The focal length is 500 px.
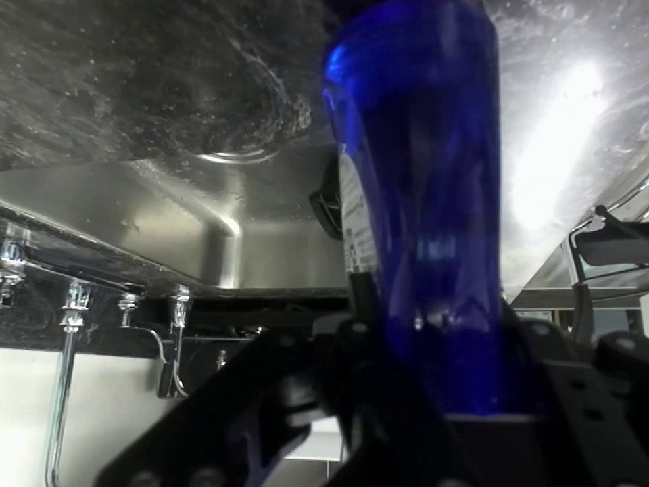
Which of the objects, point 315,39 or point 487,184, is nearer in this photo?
point 487,184

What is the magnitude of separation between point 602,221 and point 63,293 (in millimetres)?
1949

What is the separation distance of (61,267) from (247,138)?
0.41m

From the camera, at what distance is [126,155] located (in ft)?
1.01

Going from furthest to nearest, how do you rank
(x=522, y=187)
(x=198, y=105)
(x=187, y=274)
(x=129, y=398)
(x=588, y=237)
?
(x=588, y=237)
(x=129, y=398)
(x=187, y=274)
(x=522, y=187)
(x=198, y=105)

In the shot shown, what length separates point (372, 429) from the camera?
0.291 feet

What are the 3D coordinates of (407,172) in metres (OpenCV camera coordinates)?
(0.020, -0.017, 0.118)

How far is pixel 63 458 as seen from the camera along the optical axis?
673mm

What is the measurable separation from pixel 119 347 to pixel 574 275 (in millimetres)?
1800

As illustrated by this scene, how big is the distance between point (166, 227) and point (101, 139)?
1.449 ft

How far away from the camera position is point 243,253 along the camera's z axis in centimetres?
86.0

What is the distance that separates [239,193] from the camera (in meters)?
0.76

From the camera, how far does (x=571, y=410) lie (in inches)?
3.48

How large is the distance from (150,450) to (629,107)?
0.25 metres

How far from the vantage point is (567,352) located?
114 mm

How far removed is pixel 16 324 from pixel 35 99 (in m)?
0.45

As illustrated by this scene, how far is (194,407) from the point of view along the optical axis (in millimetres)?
95

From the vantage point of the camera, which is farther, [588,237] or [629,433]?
[588,237]

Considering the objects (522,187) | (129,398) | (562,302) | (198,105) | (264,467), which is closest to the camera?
(264,467)

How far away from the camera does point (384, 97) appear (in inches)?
4.77

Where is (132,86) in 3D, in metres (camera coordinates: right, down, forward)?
(-0.088, -0.072, 0.231)

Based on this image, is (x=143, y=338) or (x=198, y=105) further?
(x=143, y=338)

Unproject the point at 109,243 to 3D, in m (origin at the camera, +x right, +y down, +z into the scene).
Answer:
(-0.248, 0.000, 0.580)
